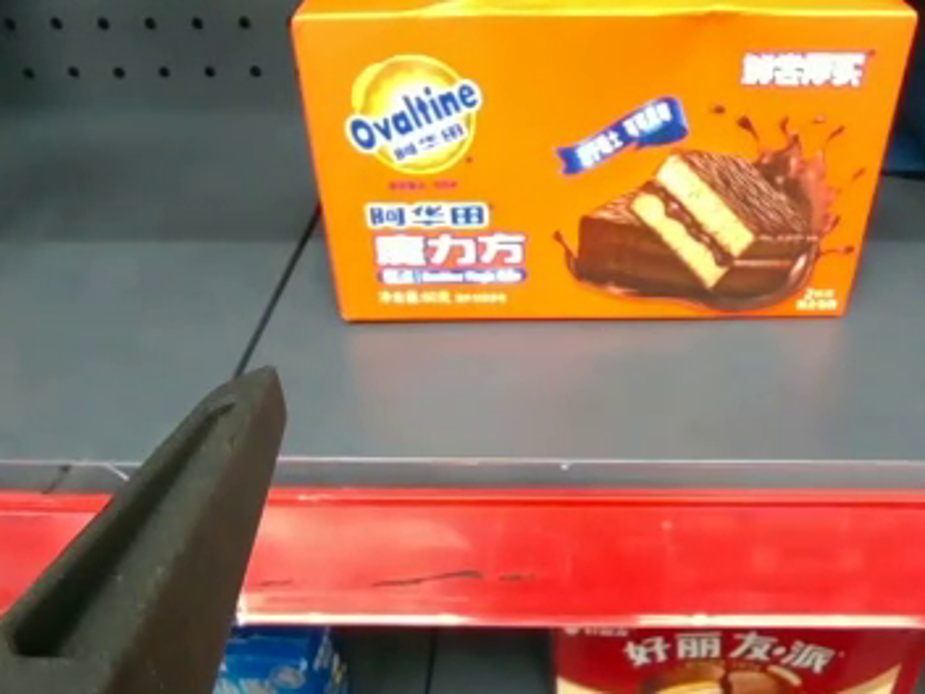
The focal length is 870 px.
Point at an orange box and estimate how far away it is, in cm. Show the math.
Pixel: (603, 148)
Endpoints: (315, 151), (885, 144)
Size in the image = sqrt((885 - 315)**2 + (151 - 144)**2) = 570 px
Physical size ~ 18.0 cm
Depth = focal length * physical size / size in the image = 870 * 18.0 / 570 = 27.5 cm
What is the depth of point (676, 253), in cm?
29.8
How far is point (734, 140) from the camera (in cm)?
27.7
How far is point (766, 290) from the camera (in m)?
0.306
